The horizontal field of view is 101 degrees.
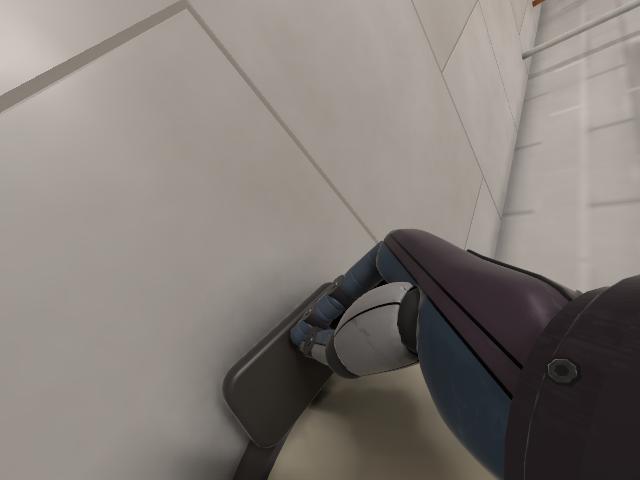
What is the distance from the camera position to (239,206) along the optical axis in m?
0.167

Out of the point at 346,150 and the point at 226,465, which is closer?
the point at 226,465

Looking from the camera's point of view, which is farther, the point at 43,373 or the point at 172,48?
the point at 172,48

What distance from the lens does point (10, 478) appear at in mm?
100

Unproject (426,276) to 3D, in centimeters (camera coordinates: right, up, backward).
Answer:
(3.0, -1.0, -7.5)

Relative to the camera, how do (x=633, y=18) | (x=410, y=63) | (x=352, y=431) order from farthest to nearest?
(x=633, y=18)
(x=410, y=63)
(x=352, y=431)

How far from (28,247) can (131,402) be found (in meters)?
0.082

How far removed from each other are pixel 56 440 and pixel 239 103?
0.628 ft

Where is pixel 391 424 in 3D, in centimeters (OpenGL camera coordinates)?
(3.5, -9.1, -12.9)

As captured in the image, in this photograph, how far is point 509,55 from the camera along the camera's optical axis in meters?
0.662

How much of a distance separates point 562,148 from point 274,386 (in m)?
0.736

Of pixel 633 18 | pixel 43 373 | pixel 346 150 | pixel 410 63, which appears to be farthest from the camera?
pixel 633 18

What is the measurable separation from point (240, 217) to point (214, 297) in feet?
0.168

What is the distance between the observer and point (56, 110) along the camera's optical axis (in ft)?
0.375

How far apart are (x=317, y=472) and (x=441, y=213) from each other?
0.321 m

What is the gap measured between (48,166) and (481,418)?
0.560 ft

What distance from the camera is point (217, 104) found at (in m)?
0.161

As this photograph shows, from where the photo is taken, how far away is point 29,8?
0.363 ft

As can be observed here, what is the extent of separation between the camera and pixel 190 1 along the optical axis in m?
0.154

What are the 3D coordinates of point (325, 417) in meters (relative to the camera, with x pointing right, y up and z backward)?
(0.003, -0.100, -0.148)

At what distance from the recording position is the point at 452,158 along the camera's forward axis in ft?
1.287

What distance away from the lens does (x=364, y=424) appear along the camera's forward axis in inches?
5.31
